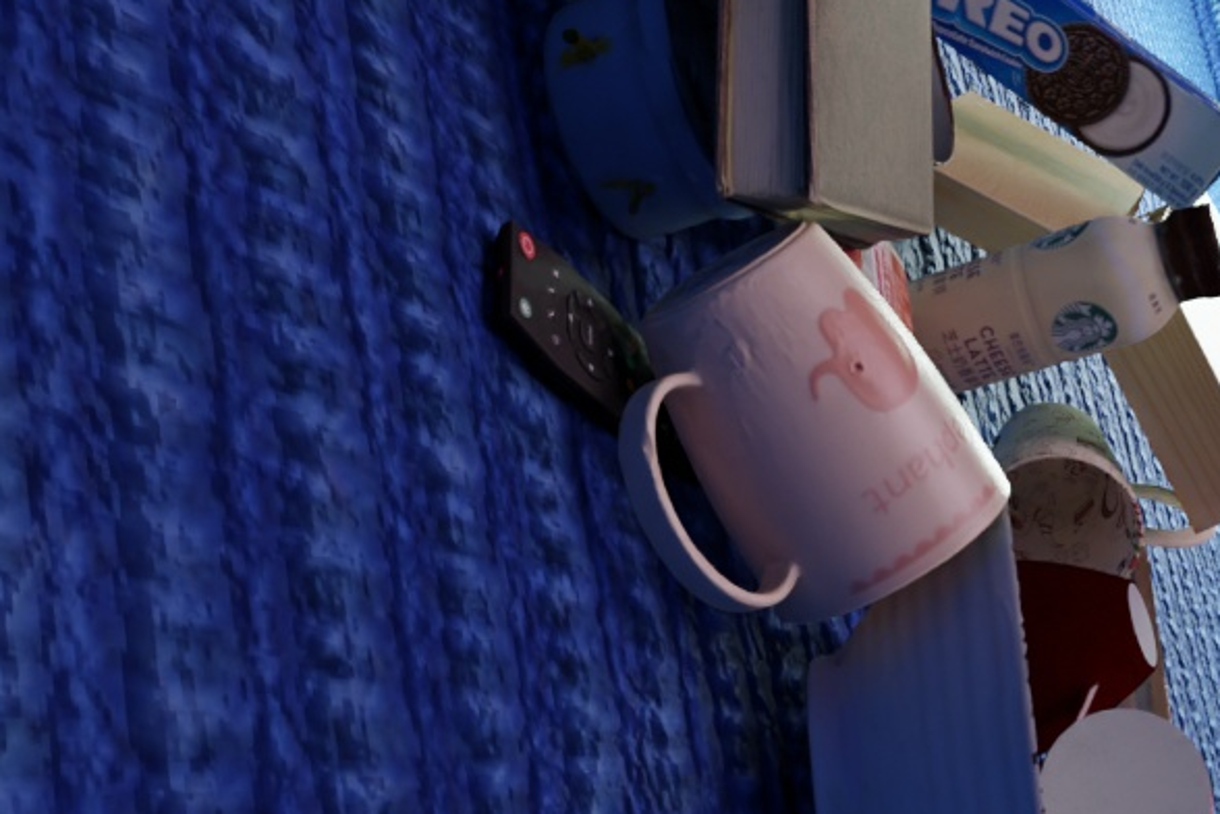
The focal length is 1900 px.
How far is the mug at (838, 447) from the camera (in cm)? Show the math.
Endpoints: (684, 285), (889, 594)
Actual span ≈ 11.2 cm
Span in the image = sqrt((889 - 684)^2 + (594 - 285)^2) = 371 px
Distance = focal length * actual span / span in the image = 1900 * 11.2 / 371 = 57.4 cm
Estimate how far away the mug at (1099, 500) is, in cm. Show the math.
Endpoints: (1013, 532), (1214, 534)
Actual span ≈ 9.8 cm
Span in the image = sqrt((1214 - 1013)^2 + (534 - 532)^2) = 201 px
Distance = focal length * actual span / span in the image = 1900 * 9.8 / 201 = 92.6 cm
